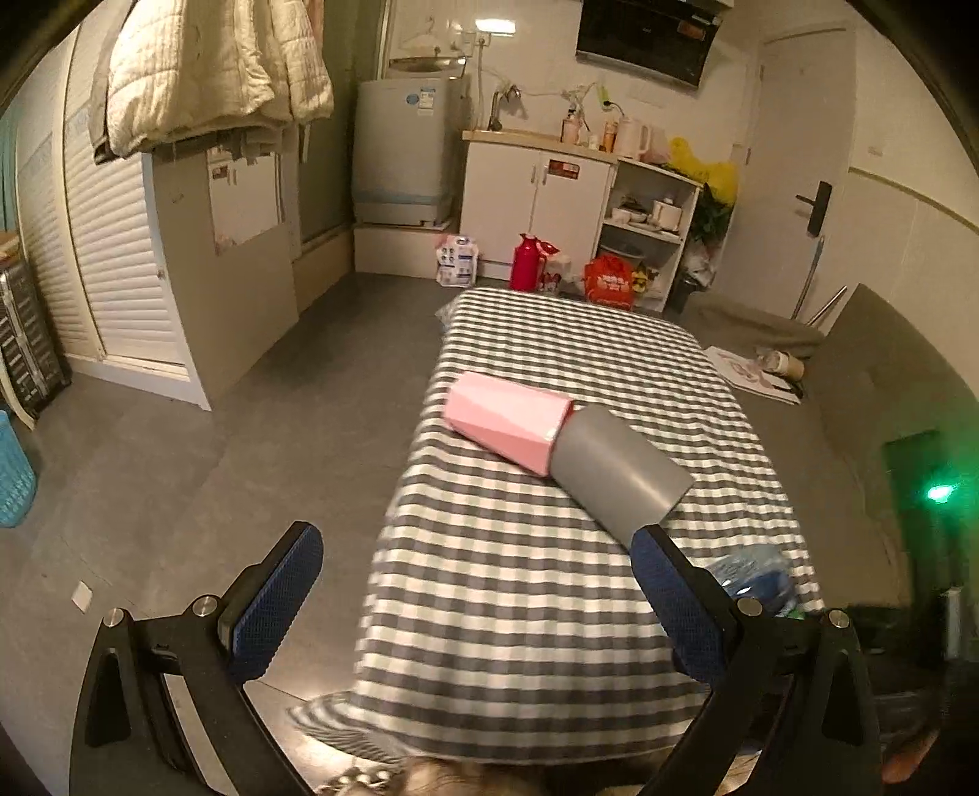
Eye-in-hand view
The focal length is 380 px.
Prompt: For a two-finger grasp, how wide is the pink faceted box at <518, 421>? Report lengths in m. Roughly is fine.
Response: 0.05 m.

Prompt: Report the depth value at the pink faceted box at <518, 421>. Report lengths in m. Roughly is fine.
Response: 0.28 m.

